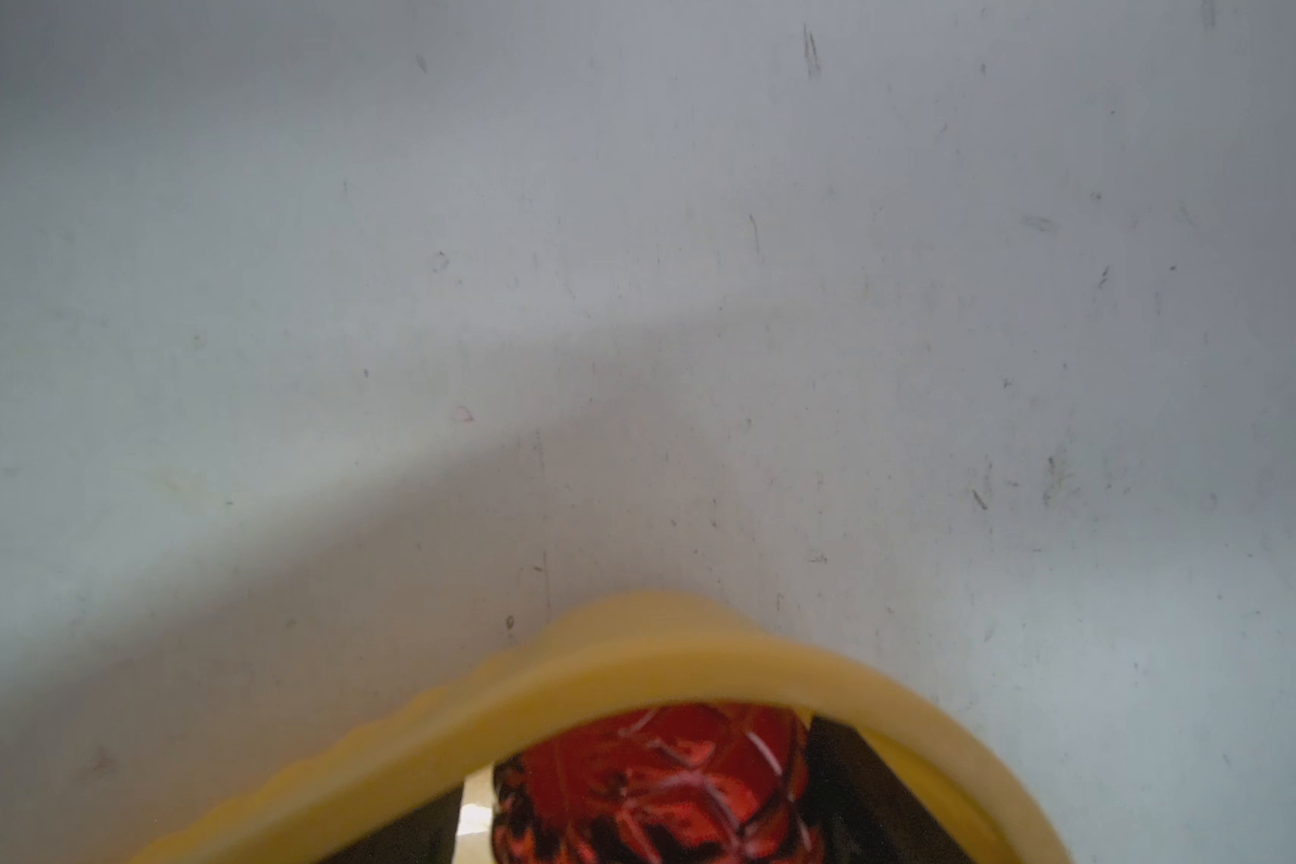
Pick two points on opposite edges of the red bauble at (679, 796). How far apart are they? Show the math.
Physical size ≈ 4.7 cm
Edges: (495, 796), (803, 796)
Size in pixels = 803 - 495 = 308 px
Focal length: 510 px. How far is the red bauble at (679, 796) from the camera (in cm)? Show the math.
Depth = focal length * physical size / size in pixels = 510 * 4.7 / 308 = 7.8 cm
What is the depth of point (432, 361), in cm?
11.7
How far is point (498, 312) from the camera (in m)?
0.117
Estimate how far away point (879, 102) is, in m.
0.123
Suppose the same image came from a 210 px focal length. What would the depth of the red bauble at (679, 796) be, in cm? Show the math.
Depth = focal length * physical size / size in pixels = 210 * 4.7 / 308 = 3.2 cm
